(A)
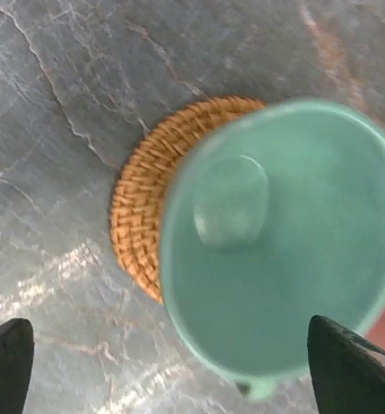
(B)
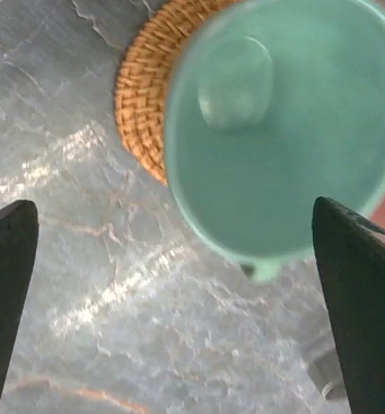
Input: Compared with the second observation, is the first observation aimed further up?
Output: yes
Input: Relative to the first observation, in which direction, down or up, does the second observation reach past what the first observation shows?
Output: down
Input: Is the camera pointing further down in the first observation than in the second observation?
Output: no
